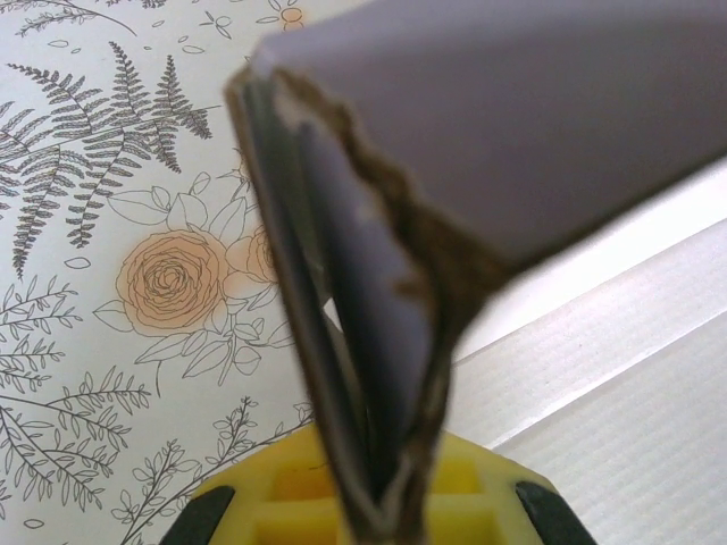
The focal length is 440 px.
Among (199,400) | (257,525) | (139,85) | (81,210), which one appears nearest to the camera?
(257,525)

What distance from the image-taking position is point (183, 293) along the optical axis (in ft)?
0.519

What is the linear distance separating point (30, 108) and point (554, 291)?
8.83 inches

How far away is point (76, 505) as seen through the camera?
134 millimetres

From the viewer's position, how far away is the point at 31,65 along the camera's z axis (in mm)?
192

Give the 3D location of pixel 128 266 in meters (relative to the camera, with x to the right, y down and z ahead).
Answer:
(-0.088, -0.003, 0.161)

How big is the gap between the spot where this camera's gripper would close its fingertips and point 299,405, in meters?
0.058

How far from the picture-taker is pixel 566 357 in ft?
0.504

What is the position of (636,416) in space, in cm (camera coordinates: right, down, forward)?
(9.1, 4.8, 14.7)

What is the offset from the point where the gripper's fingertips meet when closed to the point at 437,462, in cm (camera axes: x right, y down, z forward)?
(1.0, -0.4, -2.3)

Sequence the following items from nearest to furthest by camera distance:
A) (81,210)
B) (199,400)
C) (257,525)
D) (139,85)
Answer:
(257,525)
(199,400)
(81,210)
(139,85)

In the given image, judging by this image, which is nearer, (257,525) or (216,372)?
(257,525)

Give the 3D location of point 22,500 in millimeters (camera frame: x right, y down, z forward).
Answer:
(-106, 70, 135)

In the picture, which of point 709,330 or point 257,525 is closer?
point 257,525

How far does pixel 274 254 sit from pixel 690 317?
0.154m

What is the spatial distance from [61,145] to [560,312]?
8.10 inches

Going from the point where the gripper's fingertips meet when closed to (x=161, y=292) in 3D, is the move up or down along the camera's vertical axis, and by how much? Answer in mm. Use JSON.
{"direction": "up", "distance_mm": 27}

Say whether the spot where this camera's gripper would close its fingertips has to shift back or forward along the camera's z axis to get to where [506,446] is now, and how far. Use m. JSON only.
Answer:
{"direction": "forward", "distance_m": 0.049}

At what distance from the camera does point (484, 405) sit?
0.147 meters

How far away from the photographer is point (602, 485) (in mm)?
140

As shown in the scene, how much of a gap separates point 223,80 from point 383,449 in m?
0.176

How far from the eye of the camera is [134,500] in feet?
0.443

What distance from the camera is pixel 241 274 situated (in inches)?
6.36

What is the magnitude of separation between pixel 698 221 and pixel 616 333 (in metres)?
0.060

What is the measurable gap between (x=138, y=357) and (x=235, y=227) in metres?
0.057

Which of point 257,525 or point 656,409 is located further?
point 656,409

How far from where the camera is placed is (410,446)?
0.248 ft
